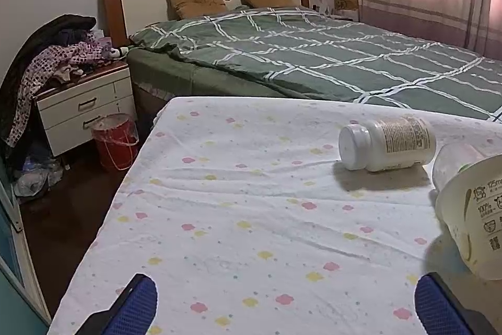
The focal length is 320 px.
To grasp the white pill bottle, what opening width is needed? 4.3 cm
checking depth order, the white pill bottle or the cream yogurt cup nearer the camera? the cream yogurt cup
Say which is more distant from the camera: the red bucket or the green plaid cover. the red bucket
